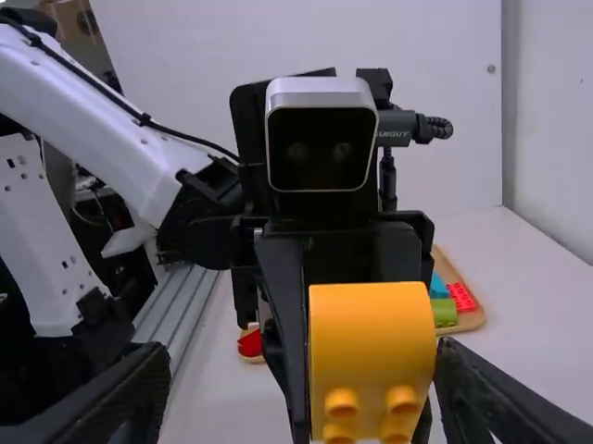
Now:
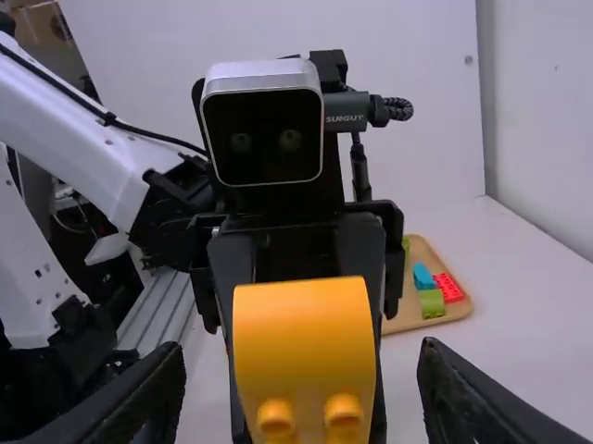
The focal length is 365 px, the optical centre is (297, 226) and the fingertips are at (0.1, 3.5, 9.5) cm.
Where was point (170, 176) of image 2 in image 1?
[201, 176]
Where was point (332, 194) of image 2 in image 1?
[366, 203]
